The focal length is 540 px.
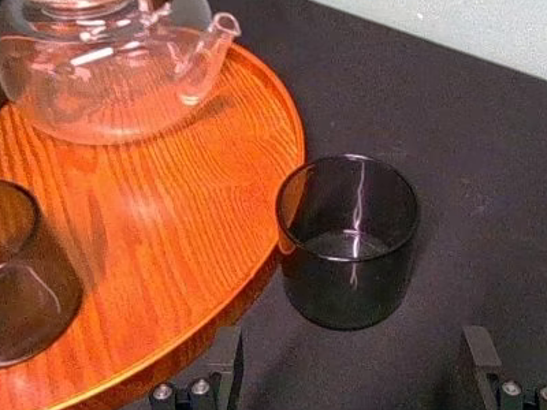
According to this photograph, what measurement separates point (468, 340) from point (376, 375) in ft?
0.283

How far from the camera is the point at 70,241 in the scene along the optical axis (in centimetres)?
31.1

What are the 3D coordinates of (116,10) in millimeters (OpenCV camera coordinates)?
(-89, -112, 315)

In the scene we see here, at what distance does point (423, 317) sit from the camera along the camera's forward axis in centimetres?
26.1

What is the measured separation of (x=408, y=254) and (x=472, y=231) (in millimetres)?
79

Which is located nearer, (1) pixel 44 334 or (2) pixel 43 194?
(1) pixel 44 334

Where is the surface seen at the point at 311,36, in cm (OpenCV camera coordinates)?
(3.2, -14.2, 44.7)

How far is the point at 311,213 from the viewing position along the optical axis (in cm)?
28.2

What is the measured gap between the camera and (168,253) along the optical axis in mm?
299

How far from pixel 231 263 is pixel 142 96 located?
11.9 centimetres

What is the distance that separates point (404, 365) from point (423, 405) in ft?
0.064

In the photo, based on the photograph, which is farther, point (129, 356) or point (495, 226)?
point (495, 226)

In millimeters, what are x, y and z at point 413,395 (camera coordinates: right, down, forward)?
(62, 84, 236)

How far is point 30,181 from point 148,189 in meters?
0.075

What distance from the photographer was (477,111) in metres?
0.364

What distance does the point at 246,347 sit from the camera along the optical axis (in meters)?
0.260

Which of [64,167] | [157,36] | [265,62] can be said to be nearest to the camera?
[157,36]

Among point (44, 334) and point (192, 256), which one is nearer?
point (44, 334)

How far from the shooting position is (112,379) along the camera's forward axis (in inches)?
9.19

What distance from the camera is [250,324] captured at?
26.9 cm

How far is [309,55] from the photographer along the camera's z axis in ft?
1.401

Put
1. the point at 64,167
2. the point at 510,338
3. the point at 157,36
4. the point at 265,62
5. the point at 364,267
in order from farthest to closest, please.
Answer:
the point at 265,62 → the point at 64,167 → the point at 157,36 → the point at 510,338 → the point at 364,267

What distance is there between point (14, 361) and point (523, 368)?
23.1 cm
